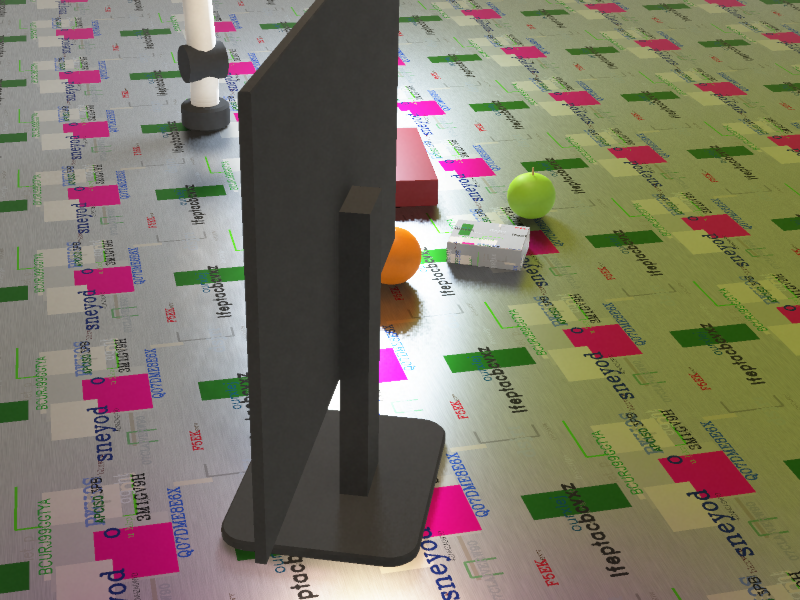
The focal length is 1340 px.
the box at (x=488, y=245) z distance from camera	5 ft
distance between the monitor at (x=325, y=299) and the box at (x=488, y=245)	2 ft
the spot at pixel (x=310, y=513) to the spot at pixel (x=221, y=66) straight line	3 ft
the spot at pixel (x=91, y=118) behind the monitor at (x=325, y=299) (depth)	3 ft
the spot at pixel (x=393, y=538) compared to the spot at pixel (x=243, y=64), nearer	the spot at pixel (x=393, y=538)
